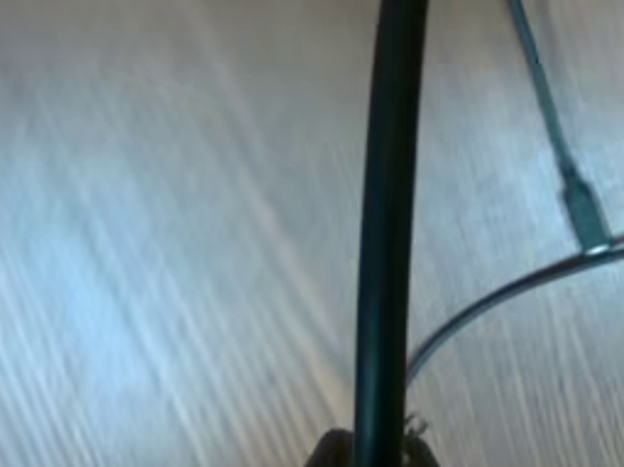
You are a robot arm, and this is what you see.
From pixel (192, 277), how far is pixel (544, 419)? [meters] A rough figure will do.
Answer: Roughly 0.16 meters.
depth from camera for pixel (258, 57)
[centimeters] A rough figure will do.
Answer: Roughly 31 centimeters.
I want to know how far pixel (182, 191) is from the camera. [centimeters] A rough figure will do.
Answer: Roughly 33 centimeters.
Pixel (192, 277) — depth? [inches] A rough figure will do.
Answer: Roughly 14 inches.
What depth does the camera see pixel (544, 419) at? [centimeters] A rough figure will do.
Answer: Roughly 34 centimeters.
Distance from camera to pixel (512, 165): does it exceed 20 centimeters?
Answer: Yes.
